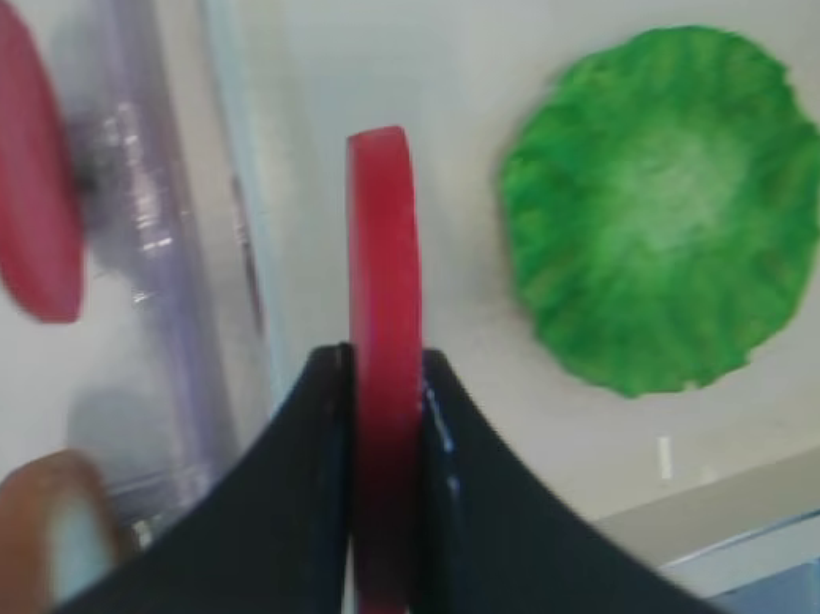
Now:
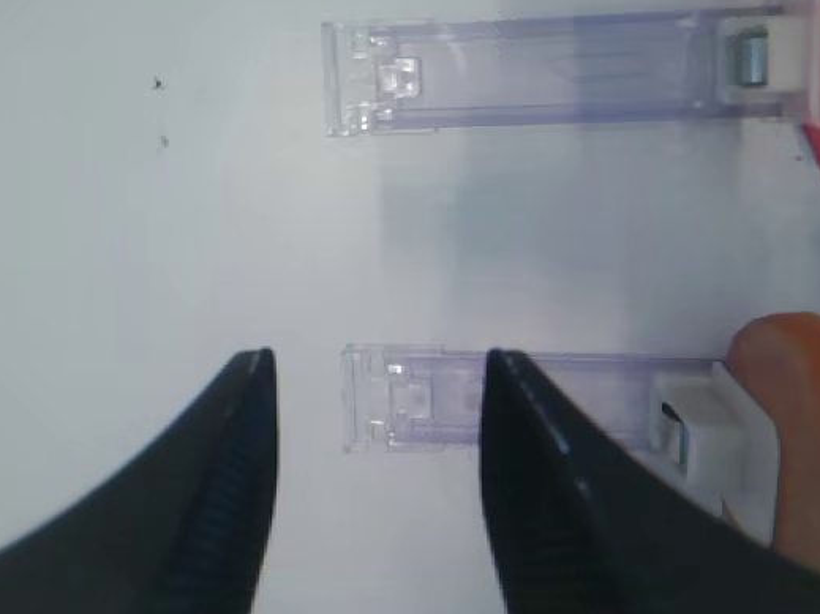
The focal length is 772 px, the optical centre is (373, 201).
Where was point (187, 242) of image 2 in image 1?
out of view
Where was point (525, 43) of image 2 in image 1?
out of view
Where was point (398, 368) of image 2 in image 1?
out of view
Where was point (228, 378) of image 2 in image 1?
on the gripper
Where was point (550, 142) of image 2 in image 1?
out of view
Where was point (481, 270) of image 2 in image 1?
out of view
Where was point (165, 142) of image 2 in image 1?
out of view
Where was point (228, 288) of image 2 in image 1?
out of view
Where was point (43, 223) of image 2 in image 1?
out of view
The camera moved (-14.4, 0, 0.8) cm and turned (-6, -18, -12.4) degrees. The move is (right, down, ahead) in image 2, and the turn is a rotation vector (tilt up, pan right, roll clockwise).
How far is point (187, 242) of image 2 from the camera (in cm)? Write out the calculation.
In image 1: out of view, so can't triangulate
Depth ~ 28.4 cm
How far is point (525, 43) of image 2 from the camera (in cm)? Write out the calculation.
In image 1: out of view, so can't triangulate
Depth ~ 25.8 cm
